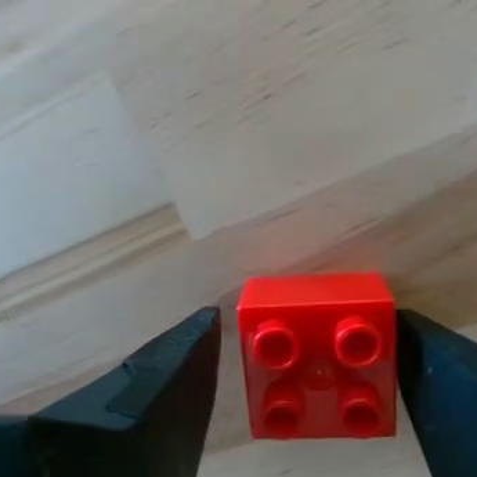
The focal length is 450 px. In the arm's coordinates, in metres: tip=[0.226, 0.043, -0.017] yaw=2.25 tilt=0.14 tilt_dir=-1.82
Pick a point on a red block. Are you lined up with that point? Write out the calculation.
Red block: pixel (318, 333)
Going straight down, the gripper lands at: (315, 331)
Gap right in the picture ≈ 0.001 m
Gap up in the picture ≈ 0.007 m
Picture right, in the arm's axes = (cos(yaw), sin(yaw)) = (cos(2.25), sin(2.25)) = (-0.628, 0.778)
Picture up, in the arm's axes = (-sin(yaw), cos(yaw)) = (-0.778, -0.628)
Move = gap right × picture right + gap up × picture up = 0.001 × (-0.628, 0.778) + 0.007 × (-0.778, -0.628) = (-0.006, -0.004) m
Target = tip + move = (0.226, 0.043) + (-0.006, -0.004) = (0.220, 0.039) m
Distance to move = √((-0.006)² + (-0.004)²) = 0.007 m
Lined up (within 0.02 m)? 0.007 < 0.02, so yes
